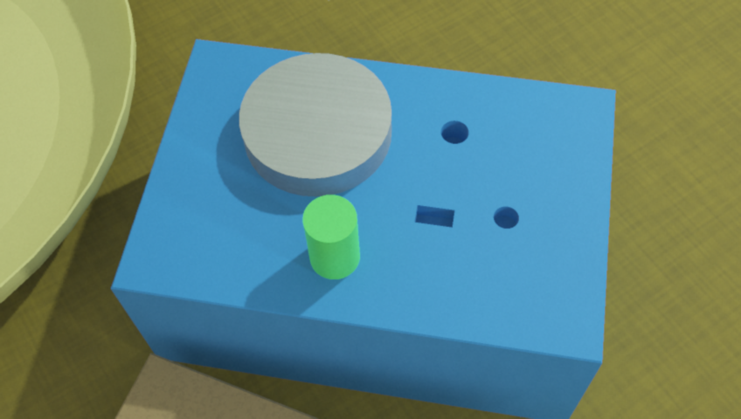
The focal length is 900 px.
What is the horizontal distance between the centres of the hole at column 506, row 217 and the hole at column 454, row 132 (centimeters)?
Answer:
3.6
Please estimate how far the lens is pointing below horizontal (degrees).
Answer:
61
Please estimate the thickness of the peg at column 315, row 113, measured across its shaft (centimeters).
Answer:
5.0
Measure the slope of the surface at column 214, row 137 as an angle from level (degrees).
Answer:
0
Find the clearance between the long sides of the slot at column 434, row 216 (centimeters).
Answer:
0.6
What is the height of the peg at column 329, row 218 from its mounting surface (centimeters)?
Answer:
2.5
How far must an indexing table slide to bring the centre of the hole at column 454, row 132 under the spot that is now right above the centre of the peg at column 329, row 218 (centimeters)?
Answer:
6.1
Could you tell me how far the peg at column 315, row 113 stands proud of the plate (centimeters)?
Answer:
1.1
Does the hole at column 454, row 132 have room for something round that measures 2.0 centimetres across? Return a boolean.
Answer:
false
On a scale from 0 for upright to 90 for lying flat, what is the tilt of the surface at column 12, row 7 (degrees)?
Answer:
89
